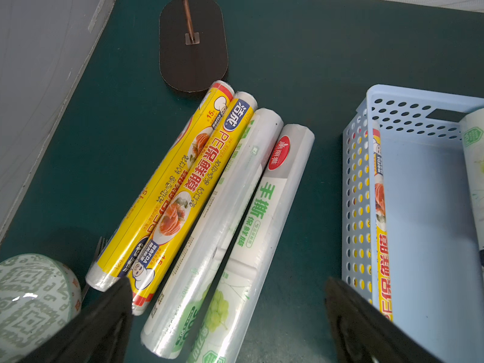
Input: If y counts upward from the bottom of the image, does max(y of the slim white cylindrical plastic-wrap roll at pixel (229, 314), y of the yellow-labelled cylindrical plastic-wrap roll at pixel (118, 256)) equal the y of the slim white cylindrical plastic-wrap roll at pixel (229, 314)?
(1) no
(2) yes
Output: 1
Input: If the slim white cylindrical plastic-wrap roll at pixel (229, 314) slid steadily leftward across the picture while the yellow-labelled cylindrical plastic-wrap roll at pixel (118, 256) stayed put, would their side-to-side gap shrink at first?
(1) yes
(2) no
Output: 1
Input: Someone told to hand over the right one of the slim white cylindrical plastic-wrap roll at pixel (229, 314) and the yellow-labelled cylindrical plastic-wrap roll at pixel (118, 256), as seen in this photo, gives the slim white cylindrical plastic-wrap roll at pixel (229, 314). Was that wrong?
(1) no
(2) yes
Output: 1
